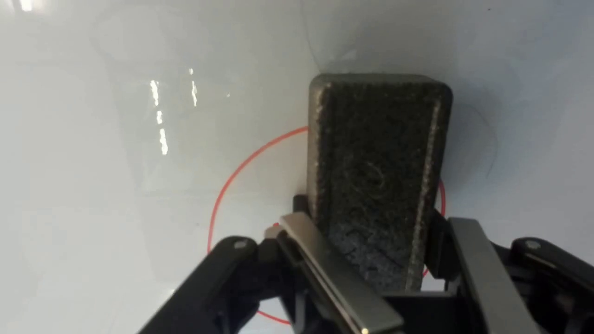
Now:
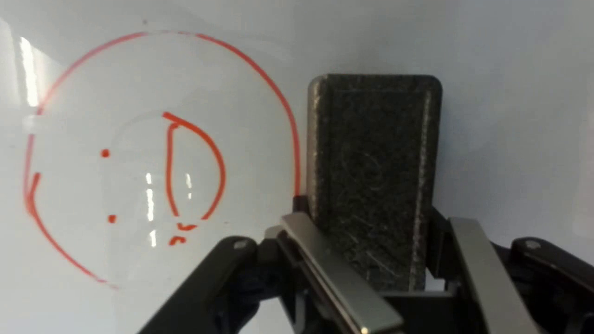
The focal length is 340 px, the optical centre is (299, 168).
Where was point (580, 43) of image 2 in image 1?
out of view
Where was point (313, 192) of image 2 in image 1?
moved
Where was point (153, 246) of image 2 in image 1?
hidden
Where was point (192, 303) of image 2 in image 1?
on the gripper
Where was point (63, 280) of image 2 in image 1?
hidden
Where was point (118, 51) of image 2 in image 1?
[293, 142]
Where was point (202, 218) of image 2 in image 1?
hidden
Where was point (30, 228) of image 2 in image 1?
hidden
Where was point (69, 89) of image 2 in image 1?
[247, 175]
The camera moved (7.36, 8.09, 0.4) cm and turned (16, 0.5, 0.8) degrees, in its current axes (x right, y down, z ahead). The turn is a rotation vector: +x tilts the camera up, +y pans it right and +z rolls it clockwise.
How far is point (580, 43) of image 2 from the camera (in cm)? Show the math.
In image 1: out of view, so can't triangulate
Depth ≈ 17.1 cm
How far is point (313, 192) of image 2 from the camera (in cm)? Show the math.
In image 1: it moved, so can't triangulate
Depth ≈ 13.4 cm
